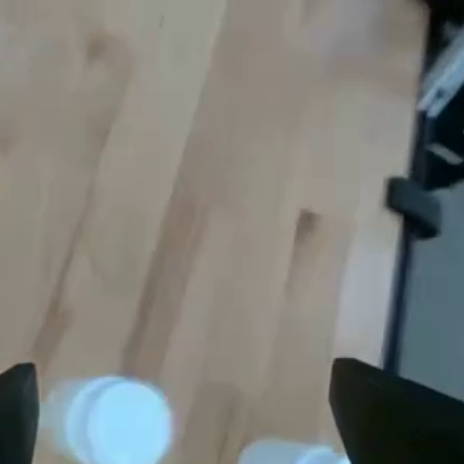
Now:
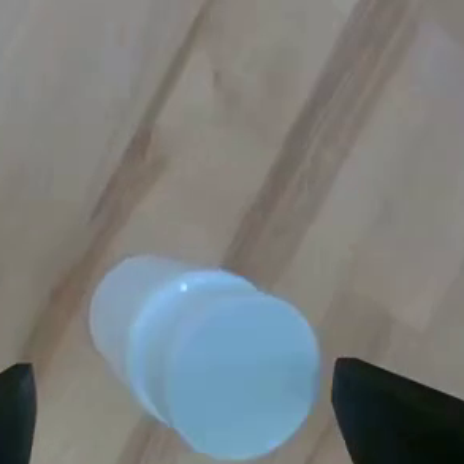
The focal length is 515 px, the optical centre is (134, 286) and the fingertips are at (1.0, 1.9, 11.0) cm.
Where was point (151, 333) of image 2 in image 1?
[80, 414]
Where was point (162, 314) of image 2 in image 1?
[84, 400]
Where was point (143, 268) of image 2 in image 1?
[68, 386]
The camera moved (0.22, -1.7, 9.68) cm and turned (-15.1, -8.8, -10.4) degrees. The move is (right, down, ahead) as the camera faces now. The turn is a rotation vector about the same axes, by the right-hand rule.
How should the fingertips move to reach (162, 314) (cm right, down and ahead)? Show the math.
In image 1: (84, 400)
Lens distortion: small
With the camera's turn undone = (84, 400) rotated by (15.1, 8.8, 10.4) degrees = (156, 259)
Parallax in y = 259 - 314 = -55 px
Pixels from centre = 259 - 286 = -27 px
Depth = (focal length * move down - pixels from centre * move ahead) / parallax = (515 * (-1.7) - (-27) * 9.68) / (-55) = (-875.5 - (-261.36)) / (-55) = -614.14 / (-55) = 11.2 cm
Right of the camera = (x - centre x) * depth / focal length = (162 - 134) * 11.2 / 515 = 0.6 cm
Down from the camera = (y - centre y) * depth / focal length = (314 - 286) * 11.2 / 515 = 0.6 cm
Offset = (right, down, depth) - fingertips = (0.6, 0.6, 11.2) - (1.0, 1.9, 11.0) = (-0.4, -1.3, 0.2) cm
Between the fingers? maybe
